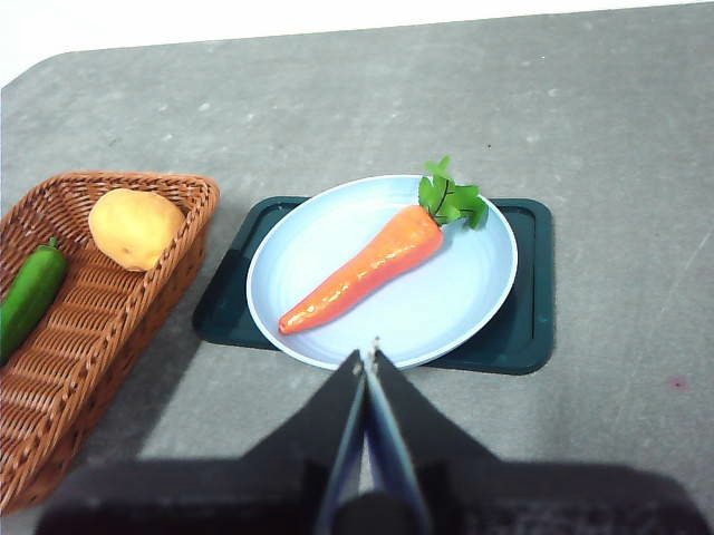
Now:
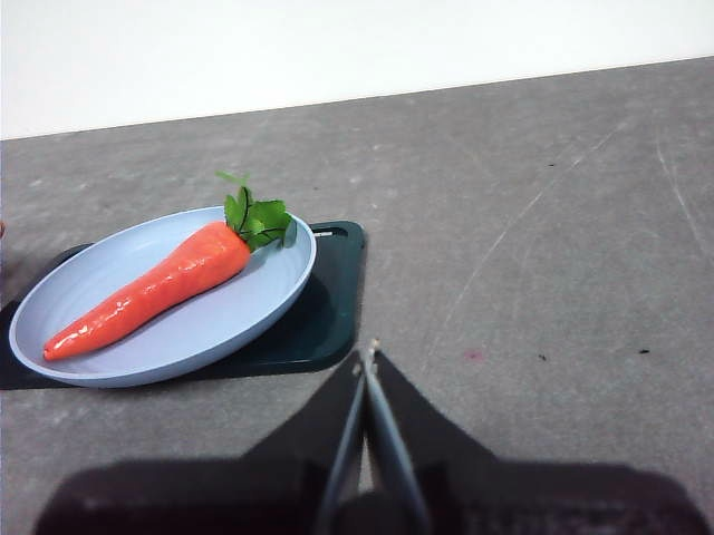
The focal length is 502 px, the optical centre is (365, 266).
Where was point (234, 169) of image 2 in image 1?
[399, 111]
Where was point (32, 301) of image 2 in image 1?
[258, 266]
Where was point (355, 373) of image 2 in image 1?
on the gripper
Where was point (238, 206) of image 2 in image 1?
[433, 190]
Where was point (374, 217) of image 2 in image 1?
[559, 194]
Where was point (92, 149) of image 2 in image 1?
[247, 67]
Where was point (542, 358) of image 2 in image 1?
out of view
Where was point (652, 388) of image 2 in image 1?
out of view
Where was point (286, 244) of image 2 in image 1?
[475, 228]
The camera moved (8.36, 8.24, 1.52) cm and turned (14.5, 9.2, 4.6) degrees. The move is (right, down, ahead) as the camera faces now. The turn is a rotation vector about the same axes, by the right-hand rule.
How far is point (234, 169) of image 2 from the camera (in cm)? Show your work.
In image 1: (399, 111)
Lens distortion: small
With the camera's turn undone = (399, 111) rotated by (-14.5, -9.2, -4.6) degrees = (311, 244)
Shift in x = 311 - 234 = 77 px
Pixels from centre = 311 - 365 = -54 px
Depth = (focal length × move right - pixels from centre × move ahead) / shift = (502 × 8.36 - (-54) × 1.52) / 77 = (4196.72 - (-82.08)) / 77 = 4278.8 / 77 = 55.6 cm
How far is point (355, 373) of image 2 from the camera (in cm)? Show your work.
In image 1: it moves with the camera, so can't triangulate
Estimated depth ≈ 11.1 cm
